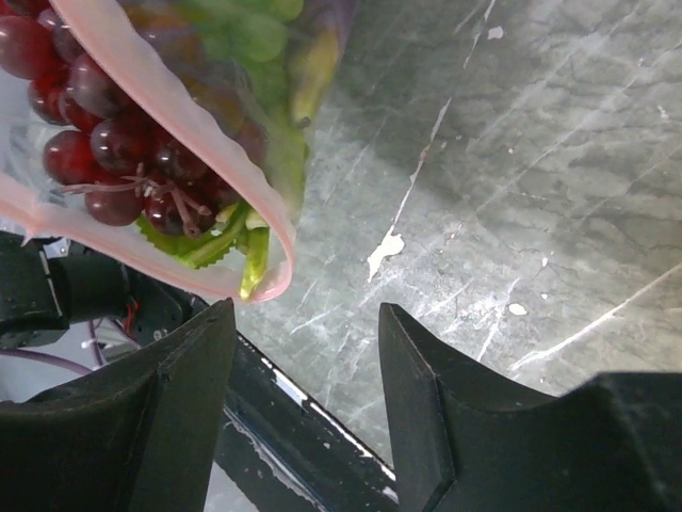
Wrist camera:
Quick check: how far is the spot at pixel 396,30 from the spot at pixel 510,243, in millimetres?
About 138 mm apart.
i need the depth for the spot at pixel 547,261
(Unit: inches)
9.2 in.
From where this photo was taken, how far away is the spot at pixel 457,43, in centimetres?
Its depth is about 24.9 cm.
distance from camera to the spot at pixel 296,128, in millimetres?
Around 198 mm.
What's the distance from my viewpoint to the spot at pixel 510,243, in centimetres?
24.3 cm from the camera.
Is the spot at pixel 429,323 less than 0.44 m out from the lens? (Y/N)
Y
